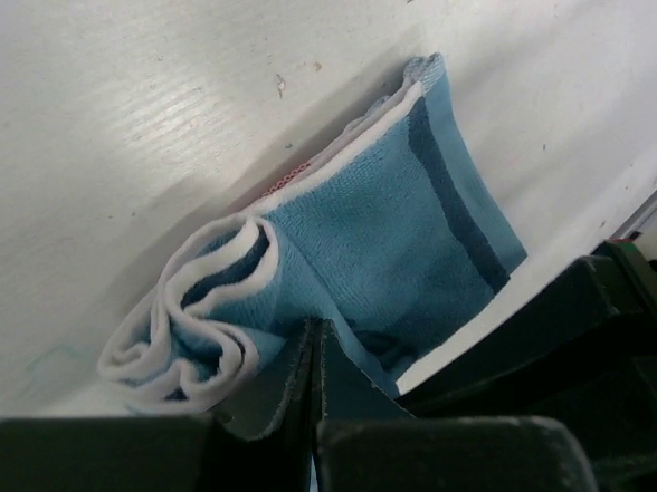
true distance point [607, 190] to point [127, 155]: 36.4 cm
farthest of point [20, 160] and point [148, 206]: Point [148, 206]
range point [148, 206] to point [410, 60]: 11.0 cm
